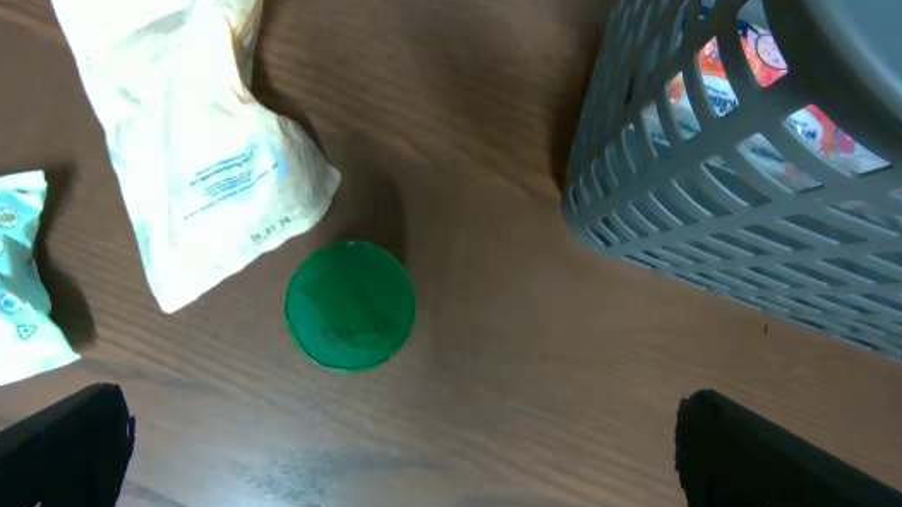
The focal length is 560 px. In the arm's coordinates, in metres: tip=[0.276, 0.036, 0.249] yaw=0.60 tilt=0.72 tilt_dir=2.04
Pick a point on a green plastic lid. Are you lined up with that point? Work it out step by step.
Green plastic lid: at (350, 292)
Where the gripper would land, going straight down: (354, 380)
Offset right in the image ≈ -0.005 m
Offset up in the image ≈ 0.044 m
Image right, in the arm's axes = (cos(yaw), sin(yaw)) = (cos(0.60), sin(0.60)) = (0.825, 0.565)
Image up, in the arm's axes = (-sin(yaw), cos(yaw)) = (-0.565, 0.825)
Move = offset right × image right + offset up × image up = -0.005 × (0.825, 0.565) + 0.044 × (-0.565, 0.825) = (-0.029, 0.033) m
Goal = tip + move = (0.276, 0.036) + (-0.029, 0.033) = (0.247, 0.069) m
Distance to move = √((-0.029)² + 0.033²) = 0.044 m
Lined up (within 0.02 m)? 0.044 ≥ 0.02, so no
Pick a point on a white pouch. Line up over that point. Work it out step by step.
White pouch: at (227, 177)
Where the gripper would land, going straight down: (354, 380)
Offset right in the image ≈ -0.079 m
Offset up in the image ≈ 0.116 m
Image right, in the arm's axes = (cos(yaw), sin(yaw)) = (cos(0.60), sin(0.60)) = (0.825, 0.565)
Image up, in the arm's axes = (-sin(yaw), cos(yaw)) = (-0.565, 0.825)
Move = offset right × image right + offset up × image up = -0.079 × (0.825, 0.565) + 0.116 × (-0.565, 0.825) = (-0.131, 0.051) m
Goal = tip + move = (0.276, 0.036) + (-0.131, 0.051) = (0.145, 0.087) m
Distance to move = √((-0.131)² + 0.051²) = 0.141 m
Already lined up (within 0.02 m)? 0.141 ≥ 0.02, so no
